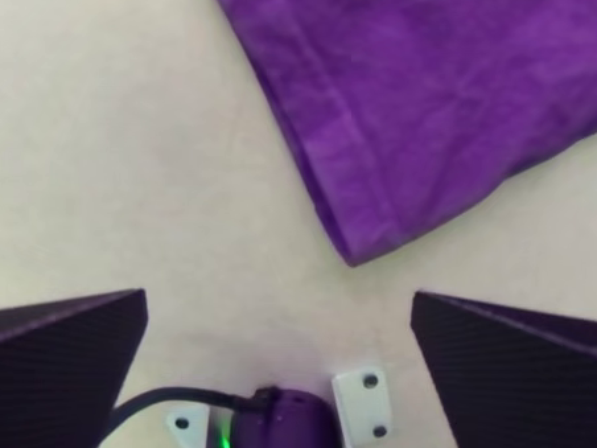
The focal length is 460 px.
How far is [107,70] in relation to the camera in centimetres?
16.2

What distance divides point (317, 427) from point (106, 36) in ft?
0.63

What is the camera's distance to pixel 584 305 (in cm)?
22.5

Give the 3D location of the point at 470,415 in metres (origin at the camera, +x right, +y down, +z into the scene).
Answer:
(0.036, 0.040, 0.084)

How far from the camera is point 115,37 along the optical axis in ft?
0.52

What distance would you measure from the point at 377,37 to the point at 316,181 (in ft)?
0.20

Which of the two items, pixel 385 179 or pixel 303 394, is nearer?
pixel 385 179

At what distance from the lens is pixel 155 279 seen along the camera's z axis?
194 millimetres

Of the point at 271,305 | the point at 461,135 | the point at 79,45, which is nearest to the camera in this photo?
the point at 79,45

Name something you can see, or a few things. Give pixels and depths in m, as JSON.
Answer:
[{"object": "purple-looking shirt", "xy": [493, 20], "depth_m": 0.167}]

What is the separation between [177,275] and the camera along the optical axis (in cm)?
19.4

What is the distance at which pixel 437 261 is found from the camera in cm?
20.4

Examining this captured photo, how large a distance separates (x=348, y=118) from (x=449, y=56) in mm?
51

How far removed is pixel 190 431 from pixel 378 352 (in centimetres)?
10.8

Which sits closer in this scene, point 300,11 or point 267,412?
point 300,11

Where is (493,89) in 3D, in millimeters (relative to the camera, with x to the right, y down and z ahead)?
(84, -56, 176)

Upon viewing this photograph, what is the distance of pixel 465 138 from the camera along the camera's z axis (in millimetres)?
178

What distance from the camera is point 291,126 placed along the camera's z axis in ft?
0.57
